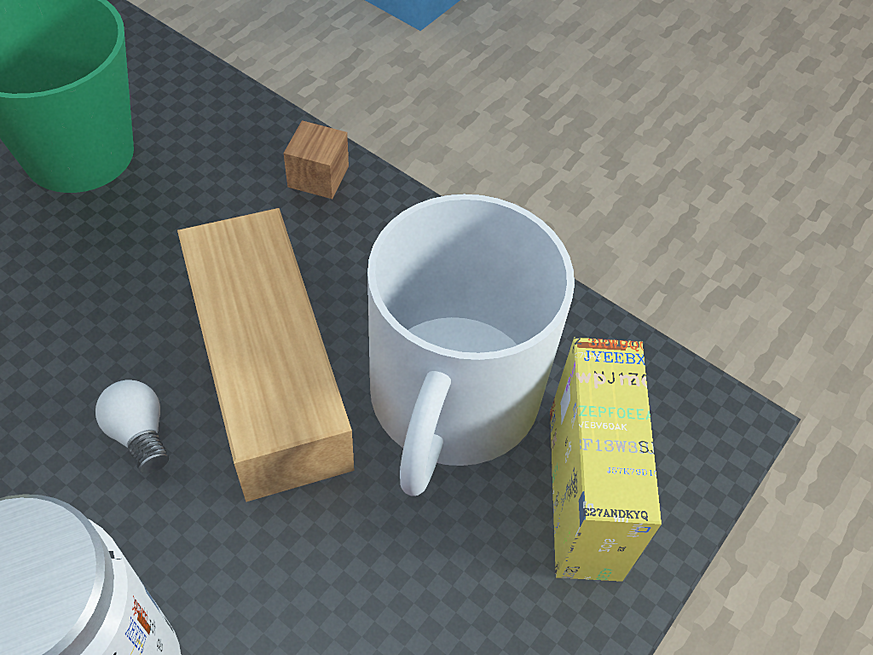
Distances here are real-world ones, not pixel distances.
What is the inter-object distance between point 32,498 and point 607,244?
4.247 ft

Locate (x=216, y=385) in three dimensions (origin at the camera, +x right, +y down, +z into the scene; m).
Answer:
(-0.094, 0.025, 0.387)

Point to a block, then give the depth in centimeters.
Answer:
(266, 355), 39.6 centimeters

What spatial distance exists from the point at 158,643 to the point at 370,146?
1339 millimetres

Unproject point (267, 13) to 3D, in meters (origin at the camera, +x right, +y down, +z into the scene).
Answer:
(-0.332, -0.616, 1.775)

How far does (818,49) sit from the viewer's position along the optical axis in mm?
1799

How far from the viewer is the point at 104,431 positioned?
40.1 centimetres

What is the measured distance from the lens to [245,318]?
0.41 metres

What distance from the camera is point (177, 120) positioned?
531mm

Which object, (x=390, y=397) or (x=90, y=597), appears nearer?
(x=90, y=597)

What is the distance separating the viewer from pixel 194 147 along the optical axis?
1.706ft

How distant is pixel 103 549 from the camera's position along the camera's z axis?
0.886 ft

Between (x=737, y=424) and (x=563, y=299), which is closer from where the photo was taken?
(x=563, y=299)

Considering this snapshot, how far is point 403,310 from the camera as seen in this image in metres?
0.43

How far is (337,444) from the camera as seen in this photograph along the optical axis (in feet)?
1.26

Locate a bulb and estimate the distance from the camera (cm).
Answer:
(133,422), 39.5 cm

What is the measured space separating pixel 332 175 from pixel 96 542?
10.64 inches

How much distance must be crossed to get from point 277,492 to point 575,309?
0.586ft

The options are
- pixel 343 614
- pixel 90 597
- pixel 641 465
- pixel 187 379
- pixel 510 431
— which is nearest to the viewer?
pixel 90 597
